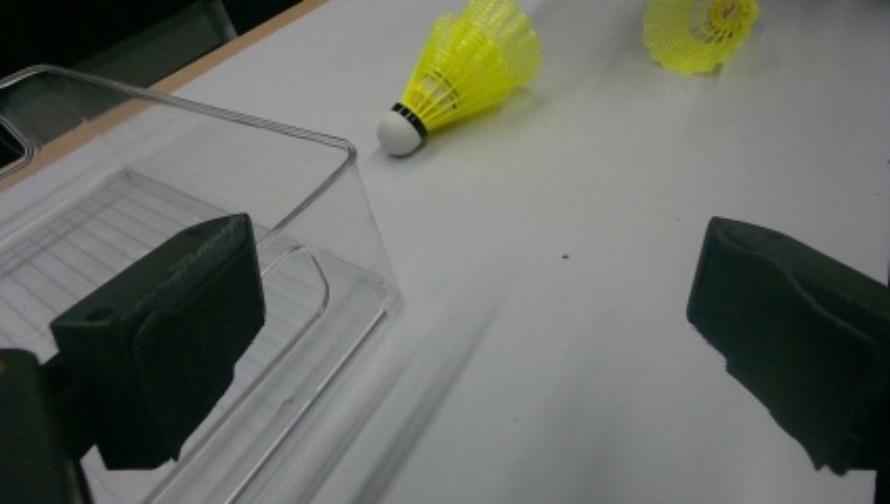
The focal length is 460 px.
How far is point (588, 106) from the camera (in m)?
0.29
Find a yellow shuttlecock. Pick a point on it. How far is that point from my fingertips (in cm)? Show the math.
Where the fingertips would meet: at (486, 278), depth: about 11.2 cm
Yellow shuttlecock: at (479, 57), depth: about 26.7 cm
Ahead = object depth - fingertip depth = 26.7 - 11.2 = 15.5 cm
Right of the fingertips: about 1.1 cm
Down from the fingertips: about -12.0 cm
Total distance = sqrt(ahead^2 + right^2 + down^2) = sqrt(15.5^2 + 1.1^2 + (-12.0)^2) = 19.6 cm
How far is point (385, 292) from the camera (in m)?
0.20
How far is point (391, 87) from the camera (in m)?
0.35
